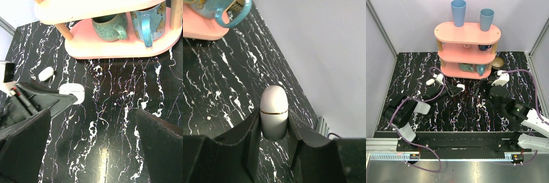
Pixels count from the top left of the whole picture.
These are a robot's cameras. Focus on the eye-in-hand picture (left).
The teal mug @ (x=109, y=26) and the point at (x=156, y=7) are 13.0 centimetres apart.
The Euclidean distance from the point at (x=109, y=107) to the point at (x=148, y=100) measures 11.1 centimetres.
Looking at the teal mug @ (x=109, y=26) and the point at (x=13, y=99), what sits nearer the lens is the point at (x=13, y=99).
The distance from the camera to the point at (x=156, y=7) is 32.7 centimetres.
Going straight from the point at (x=145, y=107) to the point at (x=68, y=89) covers 21.2 centimetres.
The point at (x=148, y=100) sits 40.1 centimetres from the camera.
